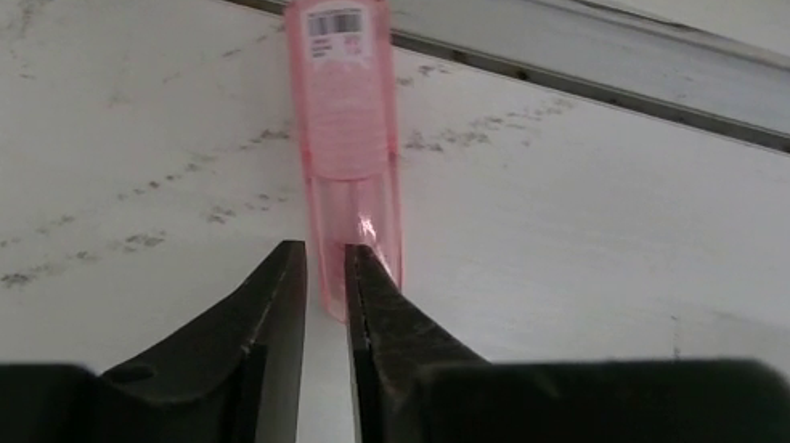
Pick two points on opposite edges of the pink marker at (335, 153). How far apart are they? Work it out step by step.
True span ≈ 2.5 cm
Endpoints: (302, 157), (397, 148)
Span in pixels = √((397 - 302)² + (157 - 148)²) = 95 px
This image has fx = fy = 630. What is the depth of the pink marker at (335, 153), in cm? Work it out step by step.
Depth = focal length × true span / span in pixels = 630 × 2.5 / 95 = 16.6 cm
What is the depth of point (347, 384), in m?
0.164
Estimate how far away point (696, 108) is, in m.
0.186
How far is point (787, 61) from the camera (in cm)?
19.0
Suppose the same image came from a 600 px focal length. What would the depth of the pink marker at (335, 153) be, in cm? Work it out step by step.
Depth = focal length × true span / span in pixels = 600 × 2.5 / 95 = 15.8 cm
